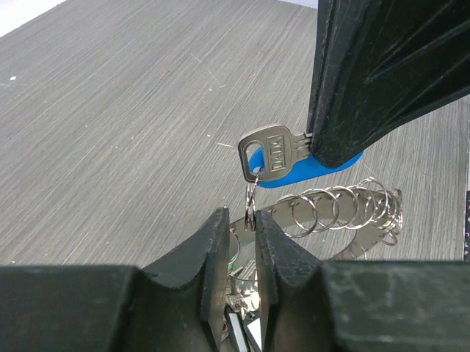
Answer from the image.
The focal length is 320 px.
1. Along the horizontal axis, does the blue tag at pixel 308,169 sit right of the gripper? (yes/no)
Yes.
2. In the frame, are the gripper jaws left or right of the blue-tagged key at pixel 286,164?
Left.
